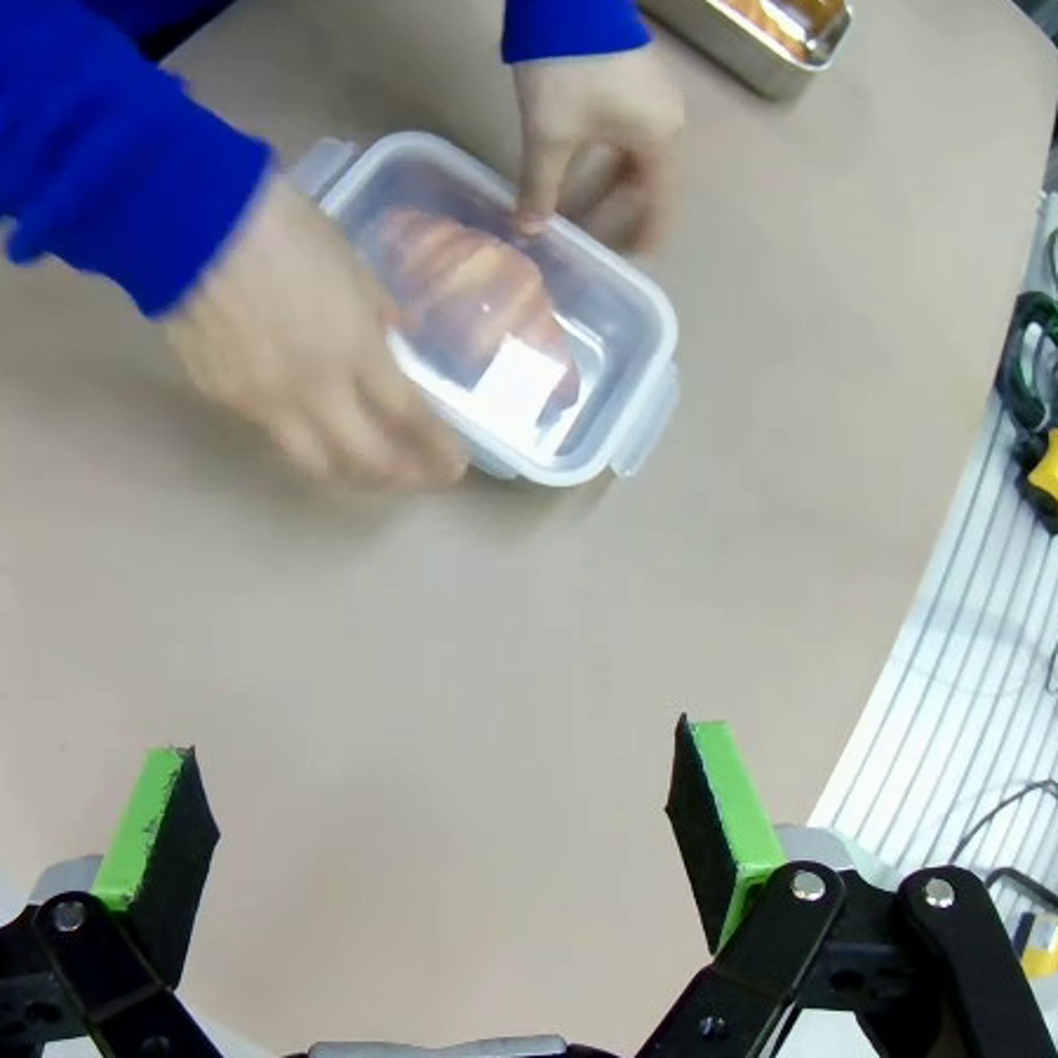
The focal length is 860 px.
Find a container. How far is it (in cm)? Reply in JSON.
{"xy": [539, 339], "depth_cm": 45.0}
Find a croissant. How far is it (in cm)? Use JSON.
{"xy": [471, 292], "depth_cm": 43.6}
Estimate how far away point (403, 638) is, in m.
0.438
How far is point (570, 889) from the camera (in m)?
0.425
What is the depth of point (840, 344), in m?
0.527
